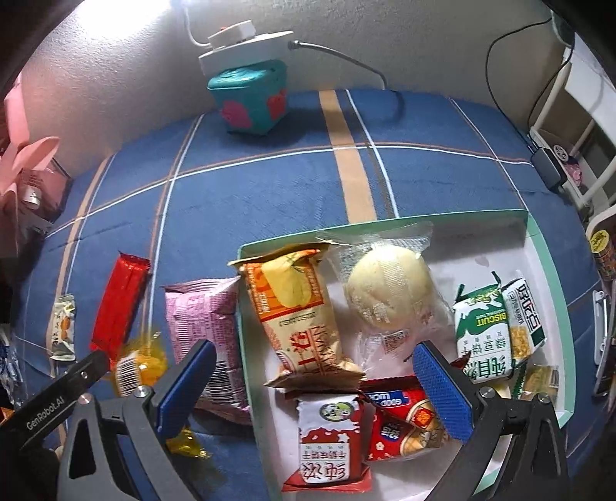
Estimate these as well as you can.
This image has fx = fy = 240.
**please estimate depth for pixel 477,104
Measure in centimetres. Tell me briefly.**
The depth of pixel 477,104 is 29.1 centimetres.

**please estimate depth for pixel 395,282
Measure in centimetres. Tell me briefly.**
The depth of pixel 395,282 is 13.3 centimetres.

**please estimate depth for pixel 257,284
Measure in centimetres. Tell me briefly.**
The depth of pixel 257,284 is 13.6 centimetres.

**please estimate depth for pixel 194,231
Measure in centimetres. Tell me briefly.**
The depth of pixel 194,231 is 20.7 centimetres.

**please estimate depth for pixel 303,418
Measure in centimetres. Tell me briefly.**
The depth of pixel 303,418 is 12.5 centimetres.

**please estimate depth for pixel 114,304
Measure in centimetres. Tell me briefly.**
The depth of pixel 114,304 is 17.7 centimetres.

